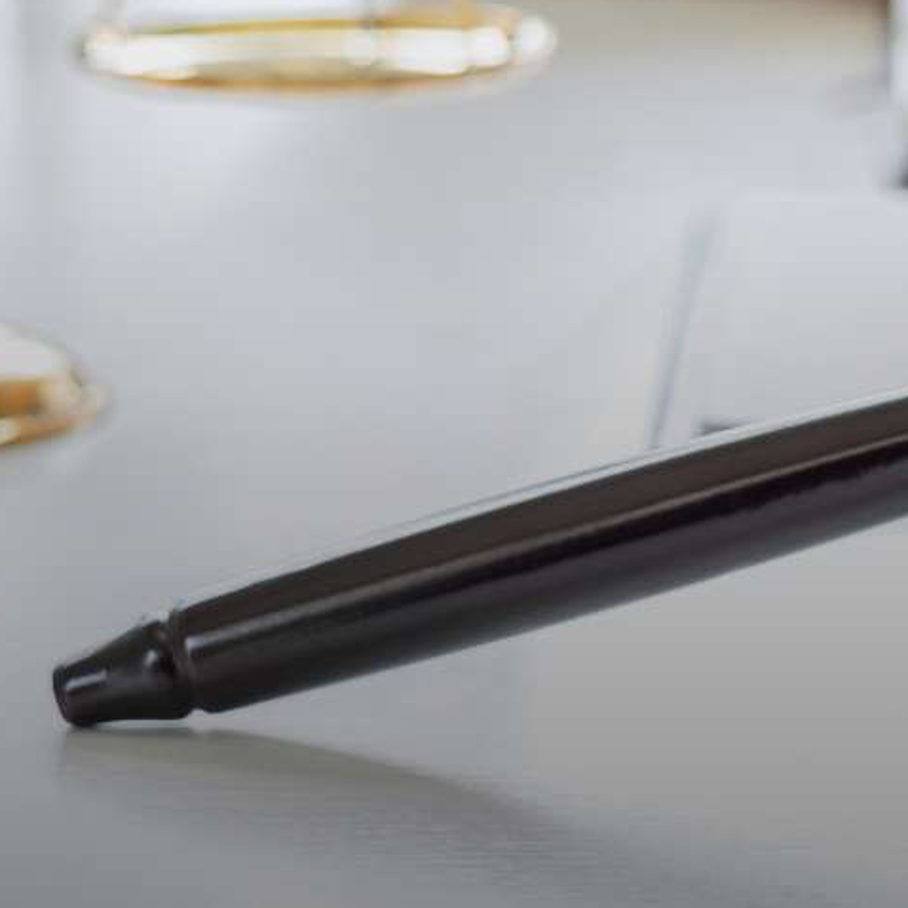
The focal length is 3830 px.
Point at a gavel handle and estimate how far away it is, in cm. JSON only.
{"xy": [901, 460], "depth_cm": 52.9}
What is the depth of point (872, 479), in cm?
52.9
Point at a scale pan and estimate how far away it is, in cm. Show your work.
Position in the image: (321, 52)
Opposite edges: (80, 56), (549, 46)
Size in pixels = √((549 - 80)² + (56 - 46)²) = 469 px
Real size ≈ 9.0 cm
Depth = focal length · real size / size in pixels = 3830 · 9.0 / 469 = 73.5 cm
